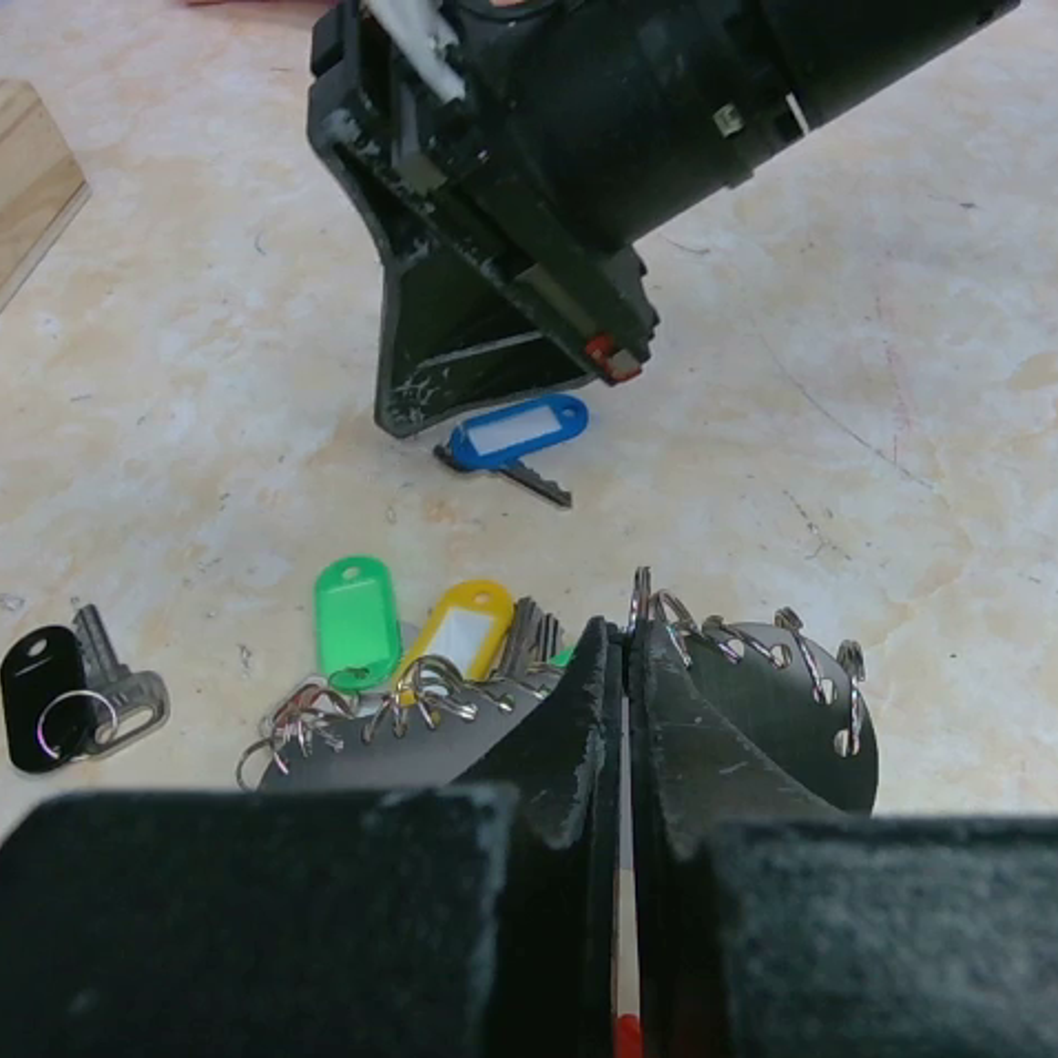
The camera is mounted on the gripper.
width of the glossy green tag @ [355, 603] less than 50 millimetres? Yes or no? Answer: yes
Which way in the image, up or down, should the robot move the glossy green tag @ [355, 603] to put it at the blue tag @ [492, 441]? Answer: up
